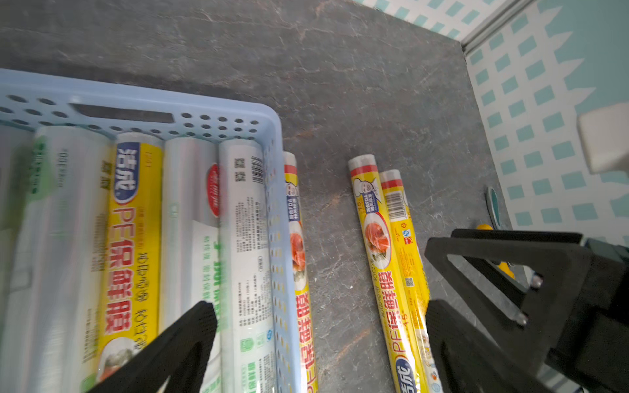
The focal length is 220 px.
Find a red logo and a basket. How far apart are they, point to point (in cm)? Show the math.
Red logo: pixel (213, 174), depth ≈ 22.0 cm
Basket: pixel (169, 119), depth ≈ 19.9 cm
Gap in the image plane ≈ 5.4 cm
Depth gap = 22.0 - 19.9 = 2.1 cm
Straight-line distance = √(gap in the image plane² + depth gap²) = √(5.4² + 2.1²) = 5.8 cm
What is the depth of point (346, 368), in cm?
26.8
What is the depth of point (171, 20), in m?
0.28
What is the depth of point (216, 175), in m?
0.23
